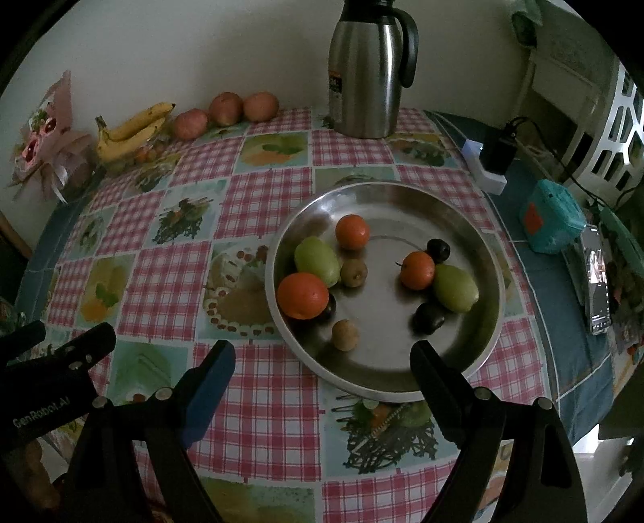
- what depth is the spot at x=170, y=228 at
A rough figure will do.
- About 30 cm.
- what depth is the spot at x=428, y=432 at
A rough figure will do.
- About 17 cm.
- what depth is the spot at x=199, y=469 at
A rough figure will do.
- About 15 cm.
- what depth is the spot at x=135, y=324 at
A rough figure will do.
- About 23 cm.
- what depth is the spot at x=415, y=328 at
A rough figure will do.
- About 22 cm.
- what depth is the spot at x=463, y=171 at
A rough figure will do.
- About 33 cm.
